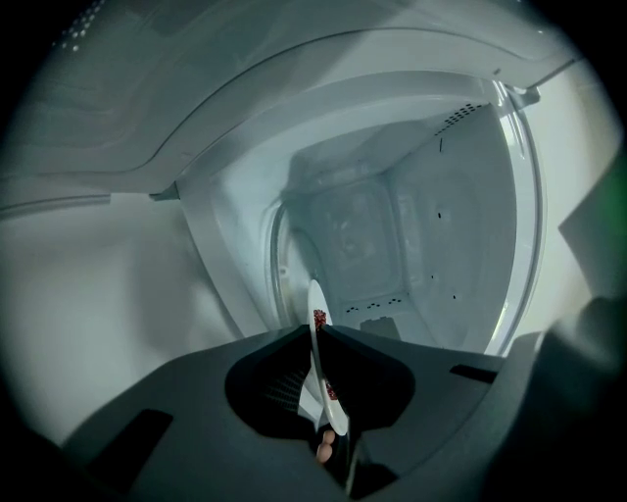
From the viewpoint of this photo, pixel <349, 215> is 31 centimeters away.
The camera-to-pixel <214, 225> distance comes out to 8 centimeters.
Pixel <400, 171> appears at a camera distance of 21 centimeters.
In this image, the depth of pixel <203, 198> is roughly 7 centimeters.
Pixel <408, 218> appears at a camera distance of 24 centimeters.
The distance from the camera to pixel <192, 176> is 6 centimeters.
